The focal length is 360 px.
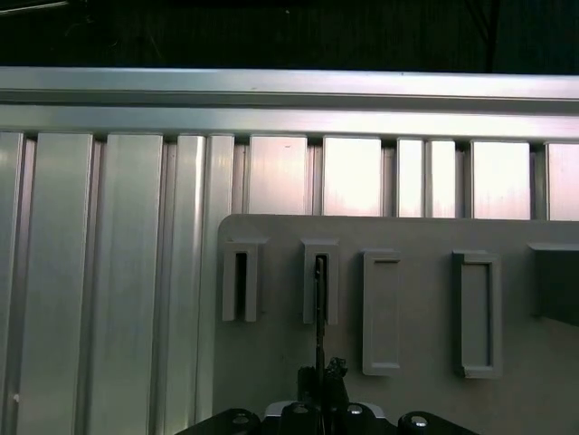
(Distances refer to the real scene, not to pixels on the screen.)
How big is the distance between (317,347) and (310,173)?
88mm

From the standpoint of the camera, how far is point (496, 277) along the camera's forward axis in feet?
0.552

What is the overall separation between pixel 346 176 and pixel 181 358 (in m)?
0.128

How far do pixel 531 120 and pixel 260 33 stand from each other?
95.1 cm

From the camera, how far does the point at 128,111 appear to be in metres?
0.192

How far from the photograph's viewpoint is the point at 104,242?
19.0 cm

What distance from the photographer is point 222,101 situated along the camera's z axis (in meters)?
0.193

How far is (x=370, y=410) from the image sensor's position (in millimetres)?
118

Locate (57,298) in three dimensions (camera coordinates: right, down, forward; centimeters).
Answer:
(-12.2, 4.0, 18.8)

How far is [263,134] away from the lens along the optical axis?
191mm

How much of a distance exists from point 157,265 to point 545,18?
4.216 feet

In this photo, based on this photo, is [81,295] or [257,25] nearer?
[81,295]

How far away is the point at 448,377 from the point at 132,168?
19.5 centimetres

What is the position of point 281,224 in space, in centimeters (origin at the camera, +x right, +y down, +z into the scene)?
(-0.3, 0.1, 18.1)

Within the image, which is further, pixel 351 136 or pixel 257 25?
pixel 257 25

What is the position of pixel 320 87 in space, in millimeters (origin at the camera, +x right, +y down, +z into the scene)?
(17, -71, 190)

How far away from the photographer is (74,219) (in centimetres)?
19.0

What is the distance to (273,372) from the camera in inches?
7.02

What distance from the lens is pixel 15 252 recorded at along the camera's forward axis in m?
0.190

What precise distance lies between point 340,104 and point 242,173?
0.211 feet
